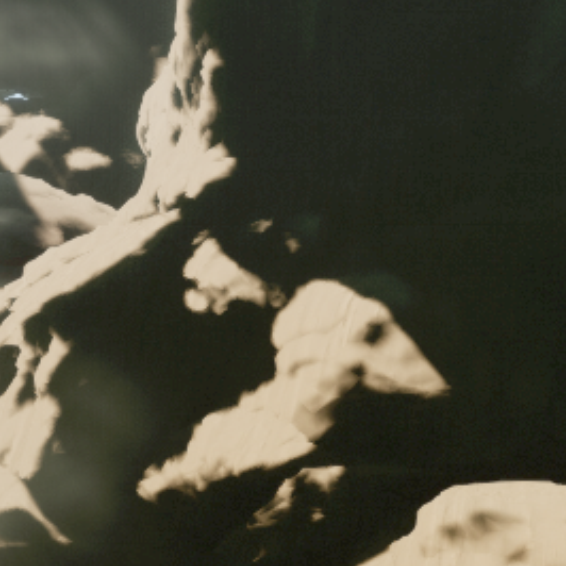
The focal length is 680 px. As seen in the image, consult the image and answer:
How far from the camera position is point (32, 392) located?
4347 cm

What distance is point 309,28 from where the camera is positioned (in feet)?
132

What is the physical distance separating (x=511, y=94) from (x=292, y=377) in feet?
71.1

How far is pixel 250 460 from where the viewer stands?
34.0m

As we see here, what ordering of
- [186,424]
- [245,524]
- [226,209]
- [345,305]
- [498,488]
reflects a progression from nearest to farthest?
[498,488] → [245,524] → [345,305] → [186,424] → [226,209]

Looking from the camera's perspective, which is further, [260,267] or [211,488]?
[260,267]

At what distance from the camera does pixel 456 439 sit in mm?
34900

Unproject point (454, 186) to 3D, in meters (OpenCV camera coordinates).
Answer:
(11.02, -5.99, 43.11)

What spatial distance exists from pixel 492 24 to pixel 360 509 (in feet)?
92.0

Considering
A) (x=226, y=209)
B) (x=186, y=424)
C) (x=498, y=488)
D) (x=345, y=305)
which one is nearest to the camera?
(x=498, y=488)

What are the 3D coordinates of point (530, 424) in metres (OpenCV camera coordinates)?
(13.86, 7.92, 35.95)

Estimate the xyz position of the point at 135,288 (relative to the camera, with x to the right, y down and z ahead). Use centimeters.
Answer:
(-813, 52, 4001)

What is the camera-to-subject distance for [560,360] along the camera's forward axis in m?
38.1

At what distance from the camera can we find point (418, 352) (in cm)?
3546

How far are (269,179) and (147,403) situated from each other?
590 inches

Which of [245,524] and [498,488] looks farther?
[245,524]

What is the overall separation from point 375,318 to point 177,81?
21019mm

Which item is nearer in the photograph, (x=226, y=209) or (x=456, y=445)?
(x=456, y=445)

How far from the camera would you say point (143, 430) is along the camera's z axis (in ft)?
128

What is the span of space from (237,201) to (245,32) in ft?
30.4

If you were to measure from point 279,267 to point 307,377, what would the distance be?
25.4ft

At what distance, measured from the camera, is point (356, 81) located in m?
41.8

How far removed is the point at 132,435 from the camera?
3903cm
